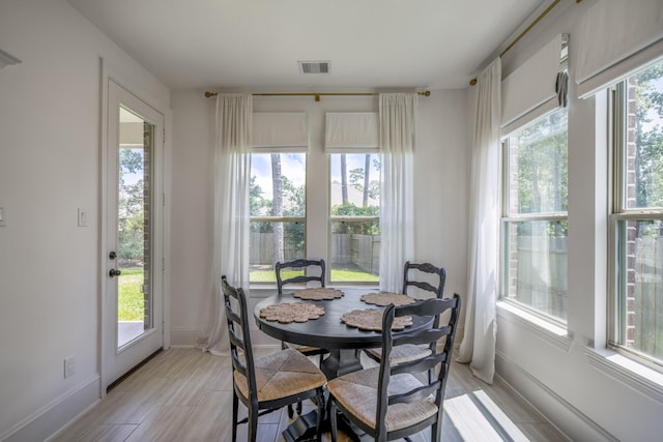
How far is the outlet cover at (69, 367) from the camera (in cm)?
204.7
